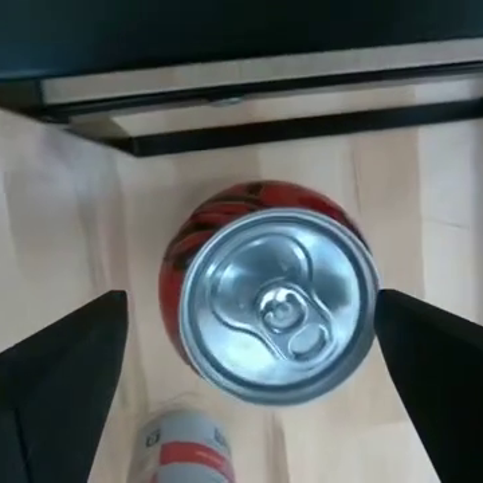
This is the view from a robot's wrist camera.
the lid depth from viewpoint: 12 cm
